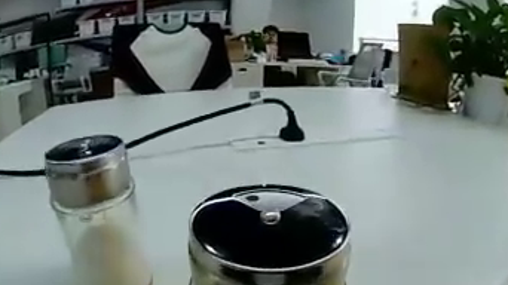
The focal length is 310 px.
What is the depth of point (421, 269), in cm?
18.5
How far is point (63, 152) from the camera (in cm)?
12.7
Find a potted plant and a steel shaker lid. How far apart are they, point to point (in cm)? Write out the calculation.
Potted plant: pixel (495, 45), depth ≈ 61.0 cm
Steel shaker lid: pixel (254, 226), depth ≈ 8.0 cm
Difference across the image ≈ 68.8 cm
Depth difference = 61.0 - 8.0 = 53.0 cm
Total distance = sqrt(difference across the image^2 + depth difference^2) = sqrt(68.8^2 + 53.0^2) = 86.8 cm
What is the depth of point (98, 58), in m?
4.035
